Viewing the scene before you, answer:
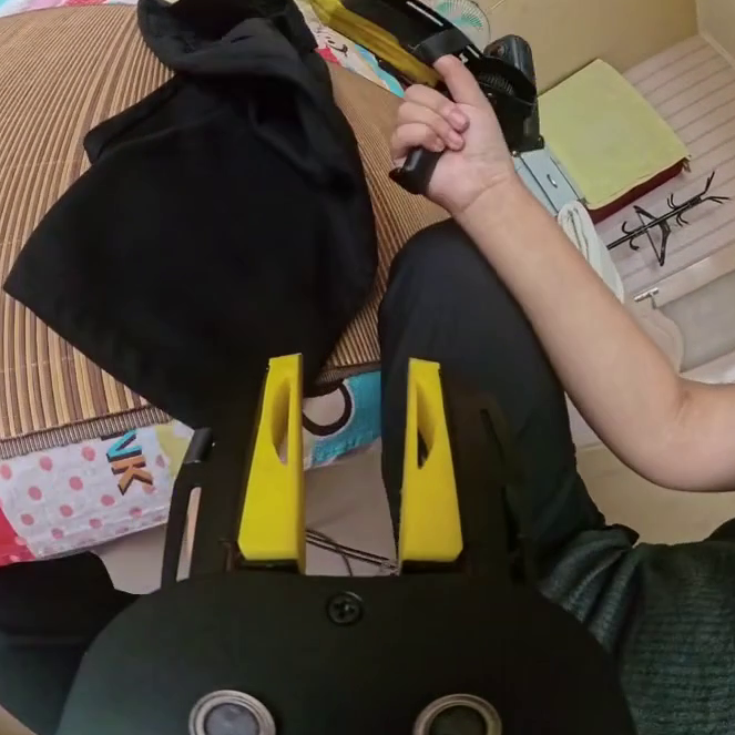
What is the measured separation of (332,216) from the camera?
0.295 metres

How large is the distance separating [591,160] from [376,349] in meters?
2.358

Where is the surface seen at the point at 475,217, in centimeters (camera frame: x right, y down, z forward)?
(8.3, -11.5, 21.6)

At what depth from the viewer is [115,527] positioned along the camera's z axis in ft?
0.463

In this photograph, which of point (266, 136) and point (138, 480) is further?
point (266, 136)

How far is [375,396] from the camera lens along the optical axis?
11.78 inches

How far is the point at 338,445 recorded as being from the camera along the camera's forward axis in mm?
268

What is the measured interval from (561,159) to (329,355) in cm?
238.6

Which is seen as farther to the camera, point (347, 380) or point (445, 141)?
point (347, 380)

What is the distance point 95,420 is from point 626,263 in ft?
9.166

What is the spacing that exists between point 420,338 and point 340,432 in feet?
0.348

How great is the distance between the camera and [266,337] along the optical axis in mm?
224

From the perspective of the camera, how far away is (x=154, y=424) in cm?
16.2

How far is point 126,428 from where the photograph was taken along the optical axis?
14.9 centimetres

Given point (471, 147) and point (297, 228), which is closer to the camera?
point (471, 147)

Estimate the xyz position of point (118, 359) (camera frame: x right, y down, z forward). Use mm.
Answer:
(-151, -4, 152)

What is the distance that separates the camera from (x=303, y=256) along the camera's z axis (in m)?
0.264

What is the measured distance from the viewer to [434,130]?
187 millimetres

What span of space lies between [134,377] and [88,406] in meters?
0.034

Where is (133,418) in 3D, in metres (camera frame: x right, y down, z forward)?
(-0.139, 0.031, 0.152)

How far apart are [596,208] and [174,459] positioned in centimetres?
244.9
